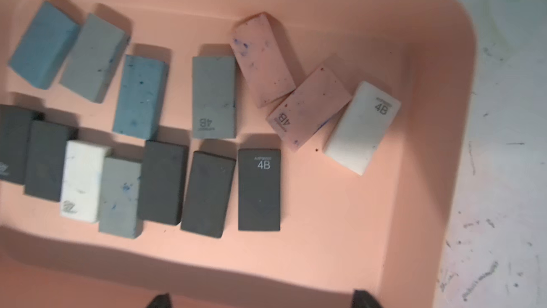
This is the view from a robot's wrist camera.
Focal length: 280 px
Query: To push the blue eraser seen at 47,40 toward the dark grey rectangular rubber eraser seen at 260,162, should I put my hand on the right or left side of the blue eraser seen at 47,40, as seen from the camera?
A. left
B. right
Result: A. left
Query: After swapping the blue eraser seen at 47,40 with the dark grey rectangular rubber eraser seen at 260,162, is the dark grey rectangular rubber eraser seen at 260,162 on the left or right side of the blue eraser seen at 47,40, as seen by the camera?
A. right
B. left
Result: B. left
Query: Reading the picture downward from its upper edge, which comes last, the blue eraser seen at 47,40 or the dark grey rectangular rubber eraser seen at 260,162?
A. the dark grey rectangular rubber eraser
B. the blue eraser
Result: A. the dark grey rectangular rubber eraser
